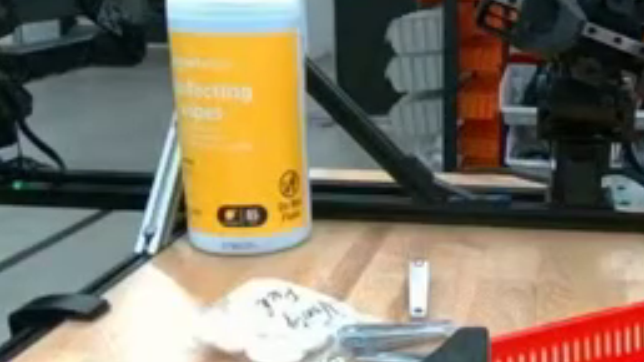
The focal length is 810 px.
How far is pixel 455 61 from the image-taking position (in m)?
2.838

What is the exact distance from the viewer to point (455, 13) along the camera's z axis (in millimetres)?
2770

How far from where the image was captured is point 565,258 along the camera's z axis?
652 millimetres

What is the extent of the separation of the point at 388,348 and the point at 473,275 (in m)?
0.139

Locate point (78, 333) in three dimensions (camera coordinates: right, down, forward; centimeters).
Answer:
(-15.8, 10.3, 58.3)

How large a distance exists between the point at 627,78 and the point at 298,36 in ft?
0.900

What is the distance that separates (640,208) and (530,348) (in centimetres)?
36.8

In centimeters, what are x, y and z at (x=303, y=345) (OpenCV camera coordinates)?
(-0.9, 10.3, 51.4)

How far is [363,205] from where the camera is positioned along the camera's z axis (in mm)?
786

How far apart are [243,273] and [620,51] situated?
0.339 meters

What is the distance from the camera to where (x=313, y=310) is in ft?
1.778

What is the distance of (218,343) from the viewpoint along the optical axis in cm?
52.4

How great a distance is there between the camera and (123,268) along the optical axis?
699 mm

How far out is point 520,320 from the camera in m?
0.550

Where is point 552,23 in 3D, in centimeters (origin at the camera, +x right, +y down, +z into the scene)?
(15.5, -10.7, 53.0)

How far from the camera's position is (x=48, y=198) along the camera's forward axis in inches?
35.99

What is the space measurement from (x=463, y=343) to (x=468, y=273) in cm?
55.1

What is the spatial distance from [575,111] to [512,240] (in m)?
0.129
